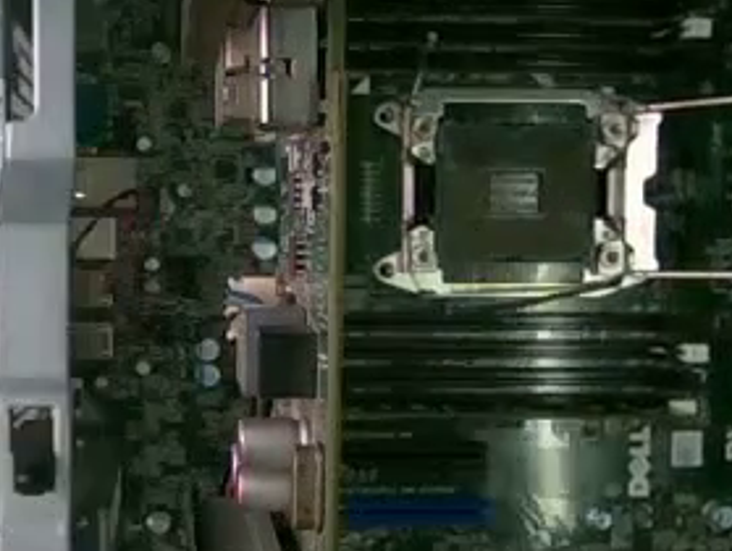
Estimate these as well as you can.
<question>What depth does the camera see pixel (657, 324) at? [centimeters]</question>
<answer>40.1 centimeters</answer>
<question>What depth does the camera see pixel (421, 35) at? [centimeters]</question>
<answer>38.4 centimeters</answer>
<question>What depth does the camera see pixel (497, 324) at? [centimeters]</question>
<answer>39.0 centimeters</answer>
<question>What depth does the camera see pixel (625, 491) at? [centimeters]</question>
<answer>40.0 centimeters</answer>
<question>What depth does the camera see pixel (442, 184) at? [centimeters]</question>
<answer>38.5 centimeters</answer>
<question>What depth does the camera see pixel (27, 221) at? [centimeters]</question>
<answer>21.6 centimeters</answer>
